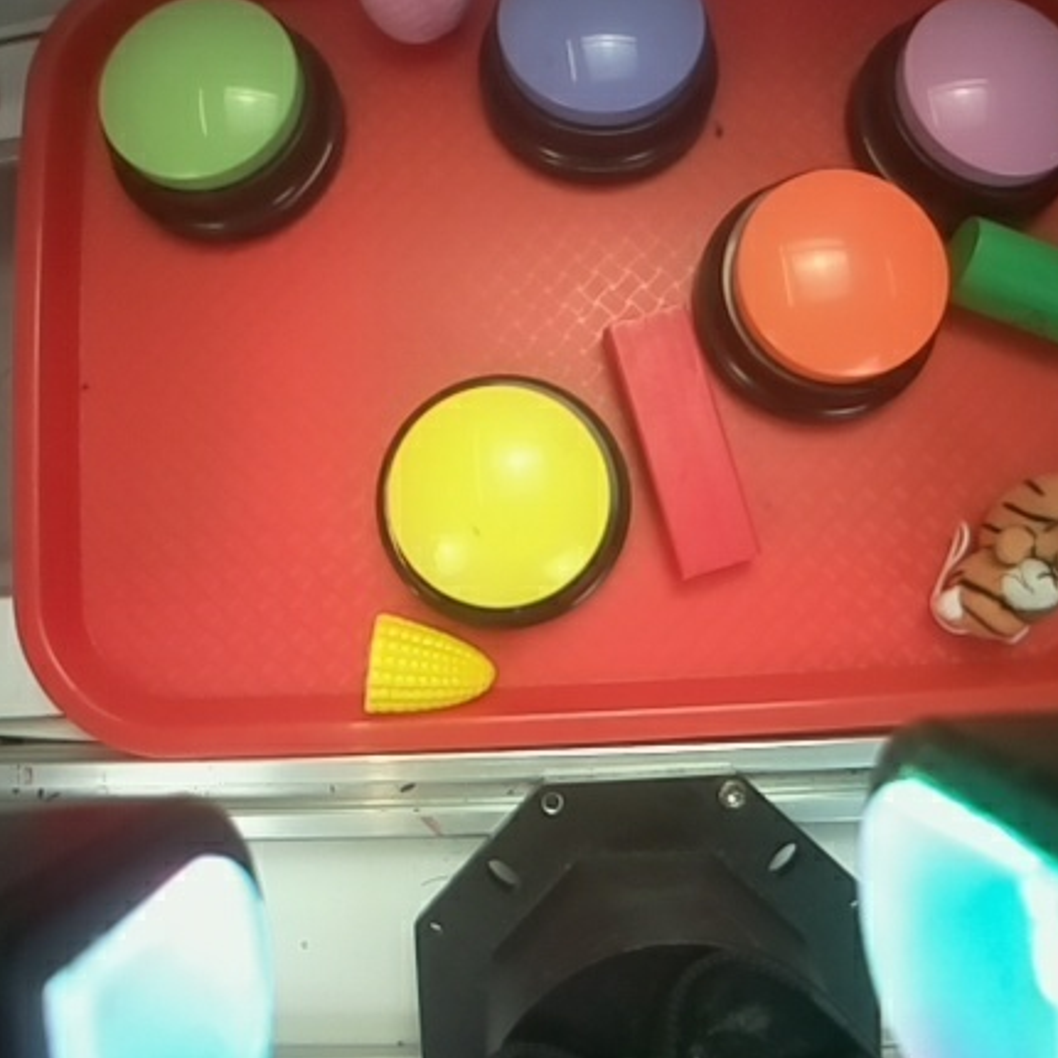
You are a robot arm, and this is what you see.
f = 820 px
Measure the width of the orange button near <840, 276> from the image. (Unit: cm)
Around 7.5 cm.
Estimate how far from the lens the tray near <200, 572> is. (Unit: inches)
Around 11.3 in.
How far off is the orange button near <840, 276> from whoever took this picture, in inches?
Around 10.3 in.
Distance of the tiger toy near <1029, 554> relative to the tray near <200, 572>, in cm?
Around 28.8 cm.
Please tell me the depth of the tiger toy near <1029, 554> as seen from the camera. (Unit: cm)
Around 26.7 cm.
